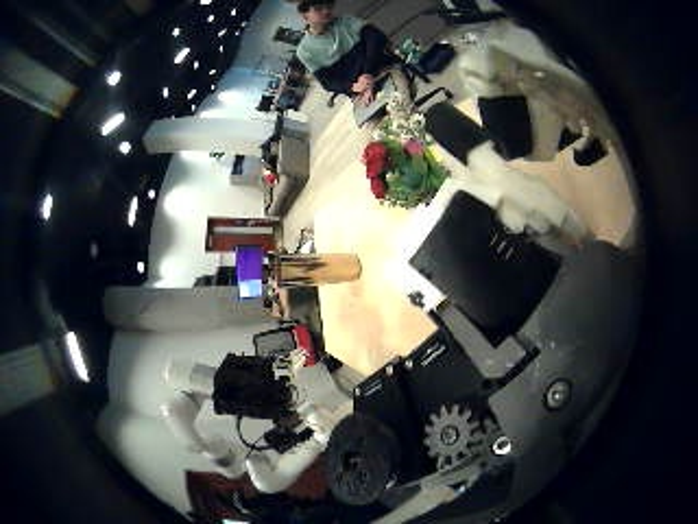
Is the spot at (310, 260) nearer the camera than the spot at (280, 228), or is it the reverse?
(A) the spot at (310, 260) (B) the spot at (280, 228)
(A) the spot at (310, 260)

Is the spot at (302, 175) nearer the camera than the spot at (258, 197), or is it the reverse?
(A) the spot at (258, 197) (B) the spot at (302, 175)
(B) the spot at (302, 175)

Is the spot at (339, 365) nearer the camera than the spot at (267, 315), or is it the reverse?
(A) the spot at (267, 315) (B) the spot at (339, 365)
(B) the spot at (339, 365)

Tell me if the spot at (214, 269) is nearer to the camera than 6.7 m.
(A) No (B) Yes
(B) Yes

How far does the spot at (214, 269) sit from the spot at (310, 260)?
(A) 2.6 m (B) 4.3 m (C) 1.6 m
(B) 4.3 m

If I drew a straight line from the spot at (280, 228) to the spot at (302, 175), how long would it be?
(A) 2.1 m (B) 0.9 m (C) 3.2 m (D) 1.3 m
(A) 2.1 m

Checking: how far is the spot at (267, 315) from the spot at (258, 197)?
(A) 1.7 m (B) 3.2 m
(B) 3.2 m

